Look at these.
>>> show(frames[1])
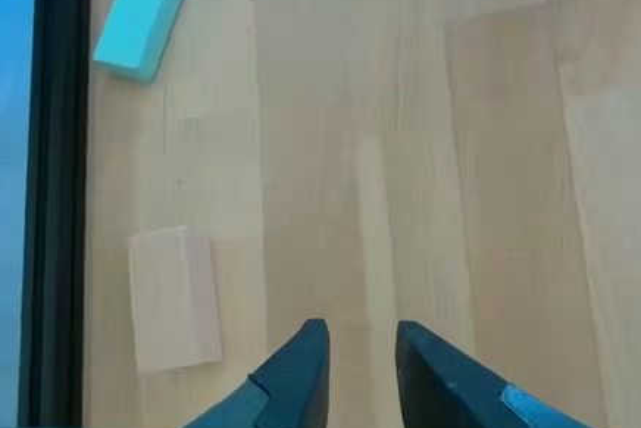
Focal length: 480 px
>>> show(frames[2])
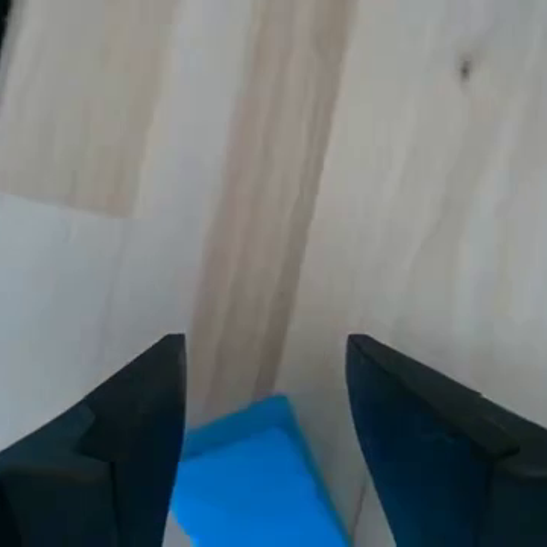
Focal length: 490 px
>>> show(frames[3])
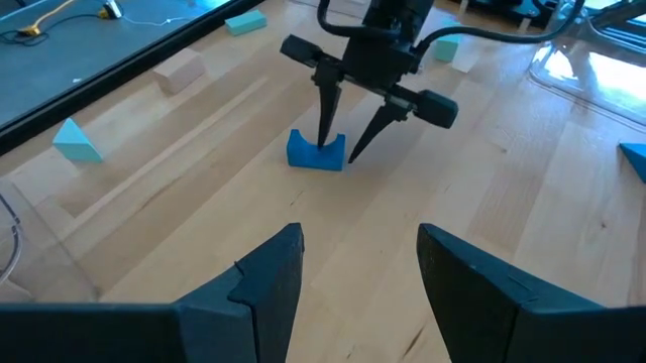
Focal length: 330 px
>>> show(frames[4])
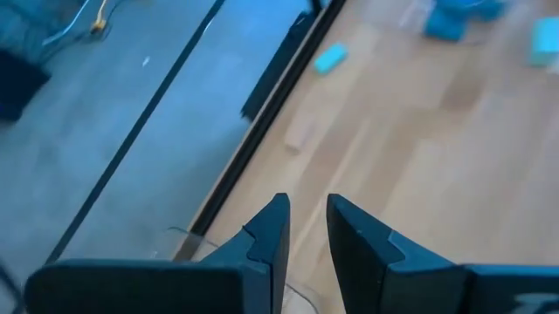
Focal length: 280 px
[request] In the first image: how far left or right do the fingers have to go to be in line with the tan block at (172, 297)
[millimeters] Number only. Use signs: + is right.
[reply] -72
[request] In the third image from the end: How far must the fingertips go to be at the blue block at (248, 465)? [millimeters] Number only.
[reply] 24
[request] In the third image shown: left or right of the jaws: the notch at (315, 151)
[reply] left
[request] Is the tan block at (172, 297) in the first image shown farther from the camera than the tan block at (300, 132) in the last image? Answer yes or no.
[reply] no
